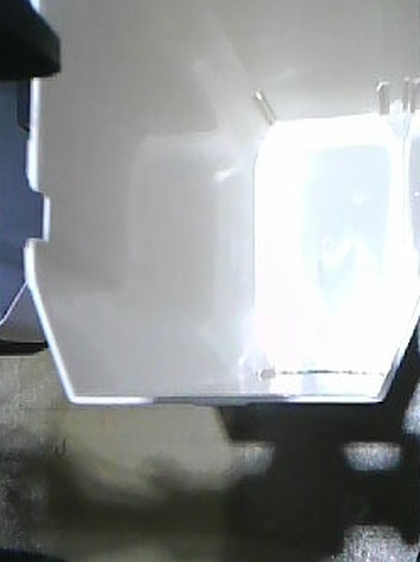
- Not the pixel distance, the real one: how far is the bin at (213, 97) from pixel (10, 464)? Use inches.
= 18.2
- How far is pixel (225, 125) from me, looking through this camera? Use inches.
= 27.7
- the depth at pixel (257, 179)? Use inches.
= 32.6
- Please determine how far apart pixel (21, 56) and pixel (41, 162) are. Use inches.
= 11.8
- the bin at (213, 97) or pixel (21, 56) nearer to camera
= pixel (21, 56)
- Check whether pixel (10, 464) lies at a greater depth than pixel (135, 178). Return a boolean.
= True
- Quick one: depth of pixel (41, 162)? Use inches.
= 15.7
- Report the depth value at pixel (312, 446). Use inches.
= 32.3
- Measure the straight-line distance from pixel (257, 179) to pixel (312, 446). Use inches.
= 10.6
